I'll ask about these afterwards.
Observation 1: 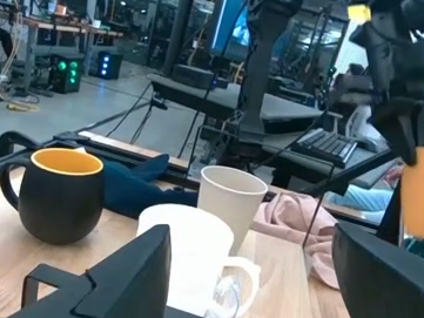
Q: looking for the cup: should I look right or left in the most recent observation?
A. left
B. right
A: A. left
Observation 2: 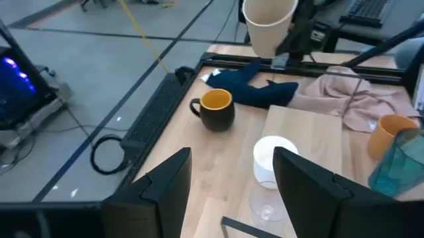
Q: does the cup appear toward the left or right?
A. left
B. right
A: B. right
